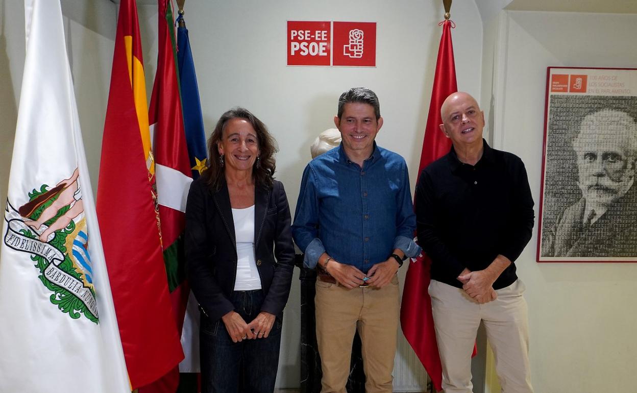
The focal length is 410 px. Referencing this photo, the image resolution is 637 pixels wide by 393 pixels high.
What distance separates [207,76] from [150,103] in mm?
607

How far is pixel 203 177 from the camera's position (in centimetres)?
177

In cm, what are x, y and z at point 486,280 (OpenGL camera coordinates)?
(75, -38, -183)

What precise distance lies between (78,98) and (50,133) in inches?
35.3

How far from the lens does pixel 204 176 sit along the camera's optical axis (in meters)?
1.78

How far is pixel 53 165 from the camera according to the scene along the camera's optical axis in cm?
122

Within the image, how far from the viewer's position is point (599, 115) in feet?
7.62

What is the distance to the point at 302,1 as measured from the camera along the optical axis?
2.54 meters

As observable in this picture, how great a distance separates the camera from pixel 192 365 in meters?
2.12

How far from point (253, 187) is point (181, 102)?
0.67m

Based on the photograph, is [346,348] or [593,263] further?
[593,263]

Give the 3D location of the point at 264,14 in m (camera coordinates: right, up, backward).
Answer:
(-0.34, 1.13, -2.54)

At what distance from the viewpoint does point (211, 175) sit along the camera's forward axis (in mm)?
1761

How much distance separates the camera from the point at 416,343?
2.27 metres

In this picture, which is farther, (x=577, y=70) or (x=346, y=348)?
(x=577, y=70)

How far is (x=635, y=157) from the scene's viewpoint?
2.35m

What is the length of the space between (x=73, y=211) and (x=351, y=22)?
1.98 meters

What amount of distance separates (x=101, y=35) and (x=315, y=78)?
1.22m

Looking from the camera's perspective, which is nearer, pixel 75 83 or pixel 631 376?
pixel 75 83

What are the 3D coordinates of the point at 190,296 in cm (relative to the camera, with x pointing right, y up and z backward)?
(-66, -52, -211)

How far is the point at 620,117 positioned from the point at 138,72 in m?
2.57
